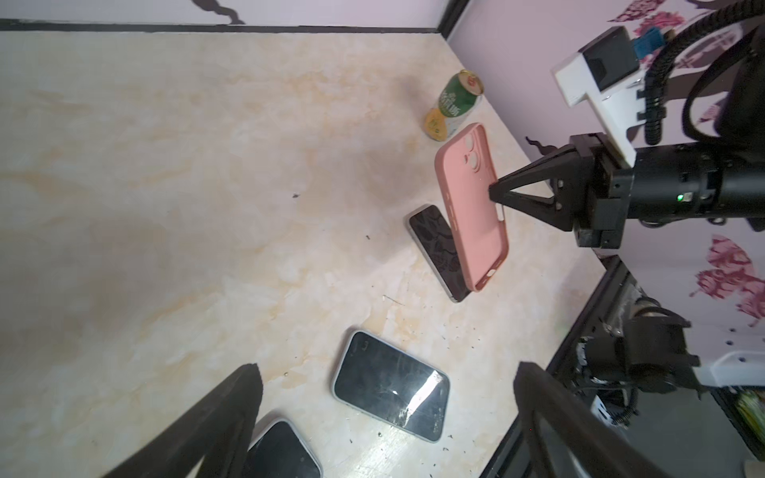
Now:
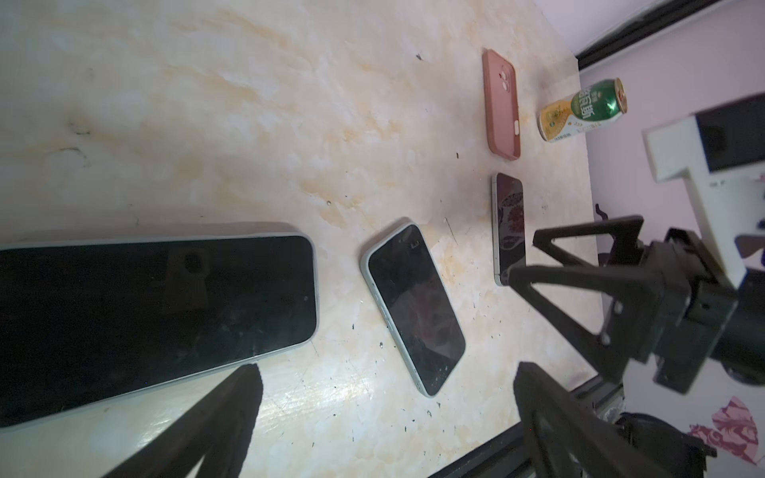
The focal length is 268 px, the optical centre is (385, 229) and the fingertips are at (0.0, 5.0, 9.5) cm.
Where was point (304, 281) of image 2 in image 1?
[295, 449]
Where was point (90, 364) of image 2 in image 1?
out of view
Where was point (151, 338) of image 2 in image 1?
out of view
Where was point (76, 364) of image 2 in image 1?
out of view
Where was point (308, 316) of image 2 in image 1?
[310, 470]
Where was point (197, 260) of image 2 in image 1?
out of view
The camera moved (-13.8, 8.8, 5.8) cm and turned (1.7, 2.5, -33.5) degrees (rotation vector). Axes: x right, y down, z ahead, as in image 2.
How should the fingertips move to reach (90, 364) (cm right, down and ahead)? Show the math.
In image 1: out of view, so can't triangulate
Depth: about 12.6 cm
Right of the camera: about -13.9 cm
Down from the camera: about 6.0 cm
Offset = (right, down, depth) - fingertips = (-13.9, 6.0, 12.6) - (0.0, 5.0, 9.5) = (-13.9, 1.0, 3.1) cm
Would the fingertips close on that exact spot? no
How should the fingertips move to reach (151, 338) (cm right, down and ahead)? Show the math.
In image 1: out of view, so can't triangulate
Depth: about 13.9 cm
Right of the camera: about -12.2 cm
Down from the camera: about 5.3 cm
Offset = (right, down, depth) - fingertips = (-12.2, 5.3, 13.9) - (0.0, 5.0, 9.5) = (-12.2, 0.3, 4.4) cm
Would the fingertips close on that exact spot? no
